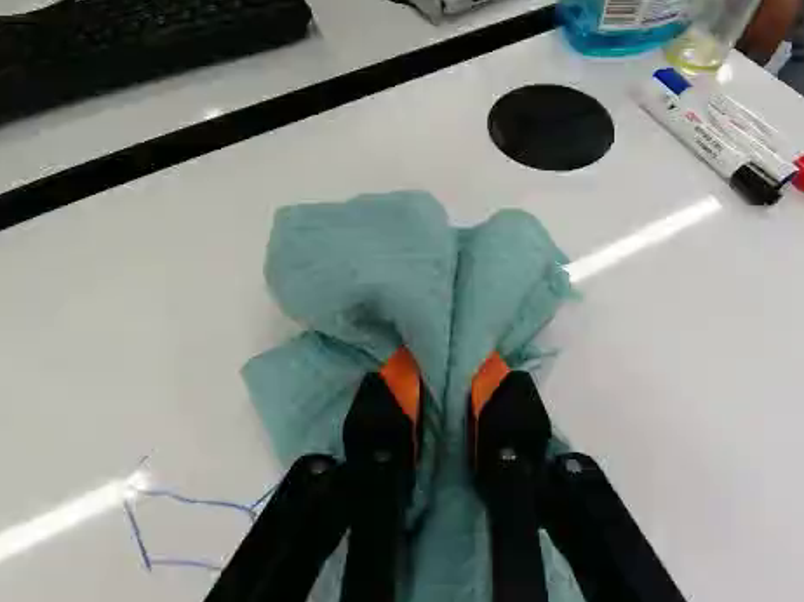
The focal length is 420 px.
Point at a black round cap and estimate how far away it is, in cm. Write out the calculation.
Position in the image: (549, 126)
Opposite edges: (488, 127), (613, 127)
Size in the image = 613 - 488 = 125 px
True size ≈ 9.0 cm
Depth = focal length · true size / size in the image = 420 · 9.0 / 125 = 30.2 cm
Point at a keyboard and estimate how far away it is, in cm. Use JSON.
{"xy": [89, 54], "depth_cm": 29.1}
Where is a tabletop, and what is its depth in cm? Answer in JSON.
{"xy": [743, 434], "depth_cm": 19.9}
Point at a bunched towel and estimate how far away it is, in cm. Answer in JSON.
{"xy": [425, 275], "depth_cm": 14.9}
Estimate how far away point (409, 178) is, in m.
0.28
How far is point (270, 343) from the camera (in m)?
0.22
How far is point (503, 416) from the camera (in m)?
0.13
